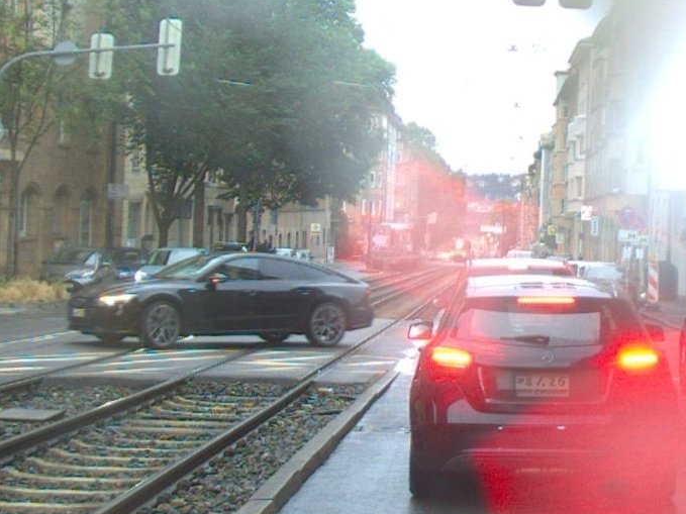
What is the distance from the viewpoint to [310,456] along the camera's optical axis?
12.1m

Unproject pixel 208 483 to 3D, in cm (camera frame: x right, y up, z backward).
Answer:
(-93, -152, -1168)

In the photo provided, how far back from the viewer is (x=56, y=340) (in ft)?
87.3

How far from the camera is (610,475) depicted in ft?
33.3

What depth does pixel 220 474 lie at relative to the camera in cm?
1214

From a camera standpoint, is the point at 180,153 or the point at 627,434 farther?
the point at 180,153

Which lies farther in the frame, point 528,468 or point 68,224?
point 68,224

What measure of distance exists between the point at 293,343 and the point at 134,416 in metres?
10.5

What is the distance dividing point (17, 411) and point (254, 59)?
4430 centimetres

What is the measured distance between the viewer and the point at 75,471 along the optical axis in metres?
12.9

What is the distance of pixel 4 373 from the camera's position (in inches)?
774

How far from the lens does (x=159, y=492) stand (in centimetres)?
1092

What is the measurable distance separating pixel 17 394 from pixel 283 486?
26.8ft

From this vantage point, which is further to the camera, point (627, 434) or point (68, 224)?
point (68, 224)

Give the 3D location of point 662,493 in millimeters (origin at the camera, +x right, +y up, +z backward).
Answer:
(2038, -1445, -10282)

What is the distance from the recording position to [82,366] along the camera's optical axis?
2146 cm

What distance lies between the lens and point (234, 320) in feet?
83.9

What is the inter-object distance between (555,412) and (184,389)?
977 centimetres

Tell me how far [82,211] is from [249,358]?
4335 cm

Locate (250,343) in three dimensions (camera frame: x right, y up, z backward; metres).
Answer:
(-1.49, -1.36, -27.10)

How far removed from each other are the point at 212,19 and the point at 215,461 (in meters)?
48.8
